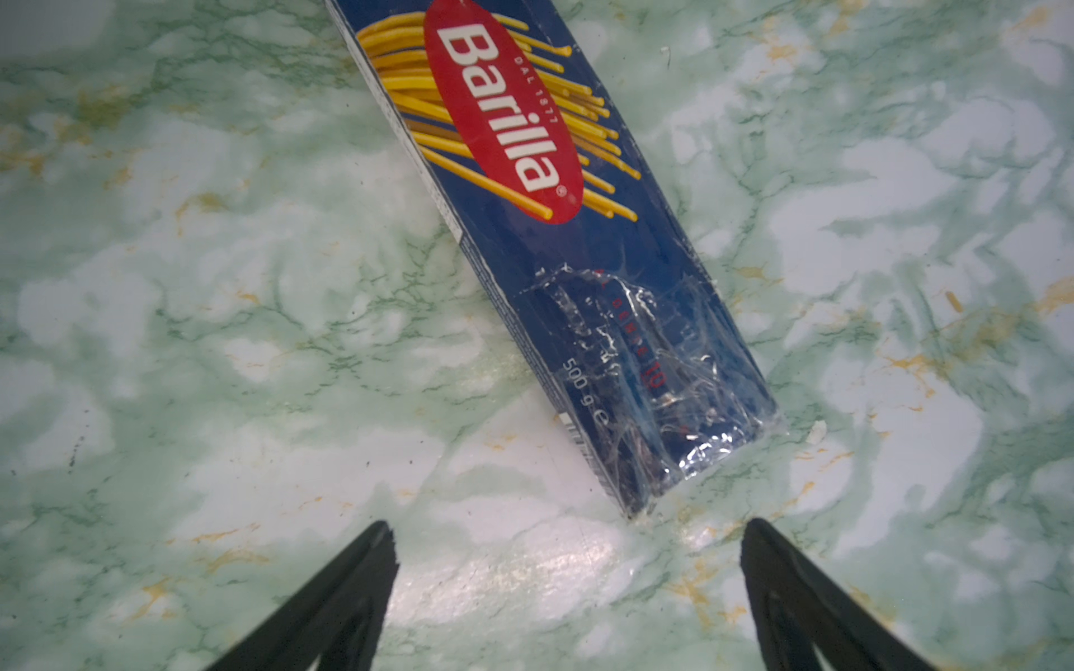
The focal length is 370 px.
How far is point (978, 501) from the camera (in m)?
0.163
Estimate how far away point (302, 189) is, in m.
0.160
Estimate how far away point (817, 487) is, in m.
0.161
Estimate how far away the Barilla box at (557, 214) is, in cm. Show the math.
Physical span ≈ 6.9 cm
Edges: (471, 263), (645, 165)
Apparent span = √((645 − 471)² + (263 − 165)²) = 200 px
Distance = focal length × physical span / apparent span = 370 × 6.9 / 200 = 12.8 cm
